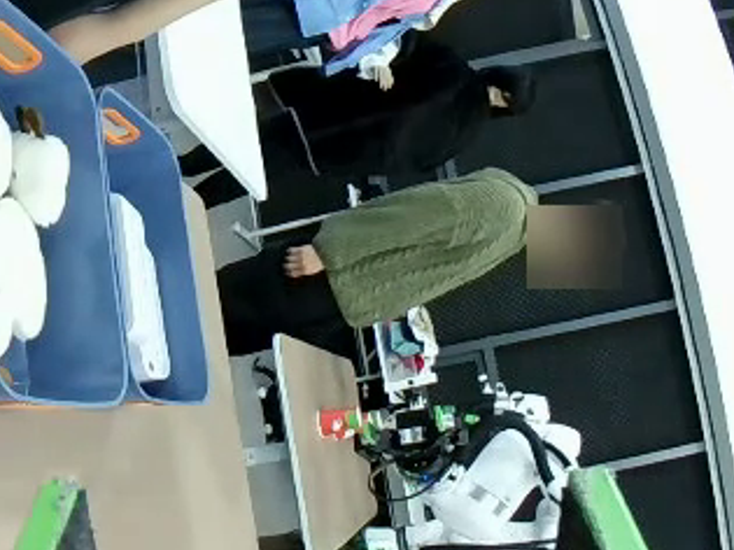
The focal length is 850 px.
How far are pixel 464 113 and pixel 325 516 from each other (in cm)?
144.3

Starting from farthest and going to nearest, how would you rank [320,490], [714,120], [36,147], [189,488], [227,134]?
[714,120] → [320,490] → [227,134] → [189,488] → [36,147]

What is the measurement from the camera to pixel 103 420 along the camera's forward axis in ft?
2.522

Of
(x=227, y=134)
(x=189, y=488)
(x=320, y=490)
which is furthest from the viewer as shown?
(x=320, y=490)

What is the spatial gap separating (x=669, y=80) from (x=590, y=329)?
1.313m

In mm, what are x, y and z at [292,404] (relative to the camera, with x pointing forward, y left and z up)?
(2318, 205, -359)

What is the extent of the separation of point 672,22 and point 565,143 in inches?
33.59

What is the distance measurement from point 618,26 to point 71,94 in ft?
12.920

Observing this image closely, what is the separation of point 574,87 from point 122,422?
377.9 centimetres

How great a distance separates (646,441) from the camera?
4.030 meters

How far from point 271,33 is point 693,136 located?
2.537 metres

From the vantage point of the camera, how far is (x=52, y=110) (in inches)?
26.45

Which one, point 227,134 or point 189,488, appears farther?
point 227,134

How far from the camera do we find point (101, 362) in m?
0.637

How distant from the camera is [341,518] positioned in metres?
2.537

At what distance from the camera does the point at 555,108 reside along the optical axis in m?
4.188

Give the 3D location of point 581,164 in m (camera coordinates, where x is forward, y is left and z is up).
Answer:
(4.144, -1.082, 0.554)

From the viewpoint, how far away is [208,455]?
103.7 centimetres

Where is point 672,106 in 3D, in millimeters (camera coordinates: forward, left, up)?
(3954, -1518, 832)

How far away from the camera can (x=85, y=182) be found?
660 millimetres

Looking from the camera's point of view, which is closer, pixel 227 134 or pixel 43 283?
pixel 43 283

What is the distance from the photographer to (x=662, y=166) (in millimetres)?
3971

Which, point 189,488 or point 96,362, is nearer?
point 96,362
